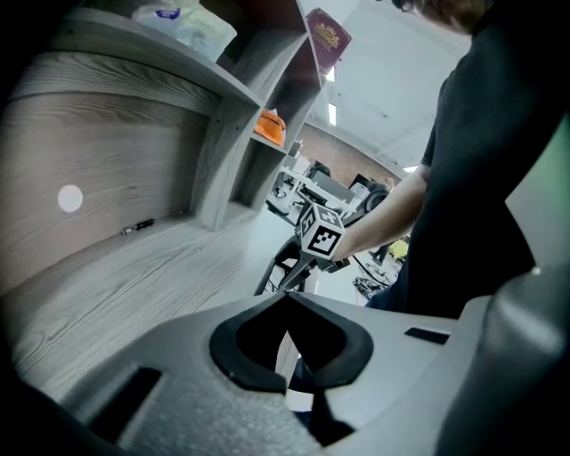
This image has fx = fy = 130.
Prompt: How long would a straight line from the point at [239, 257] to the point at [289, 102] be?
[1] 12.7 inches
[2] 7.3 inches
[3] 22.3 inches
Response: 3

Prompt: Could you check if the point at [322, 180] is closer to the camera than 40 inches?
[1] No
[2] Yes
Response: 1

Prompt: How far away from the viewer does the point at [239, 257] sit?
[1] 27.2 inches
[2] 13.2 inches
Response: 2

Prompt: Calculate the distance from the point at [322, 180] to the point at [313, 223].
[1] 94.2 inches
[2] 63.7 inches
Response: 1

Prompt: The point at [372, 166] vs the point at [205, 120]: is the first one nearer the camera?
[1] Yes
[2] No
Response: 2

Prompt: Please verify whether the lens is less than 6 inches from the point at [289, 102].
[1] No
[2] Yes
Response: 1

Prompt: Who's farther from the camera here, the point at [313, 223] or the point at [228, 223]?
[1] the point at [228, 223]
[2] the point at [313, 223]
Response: 1

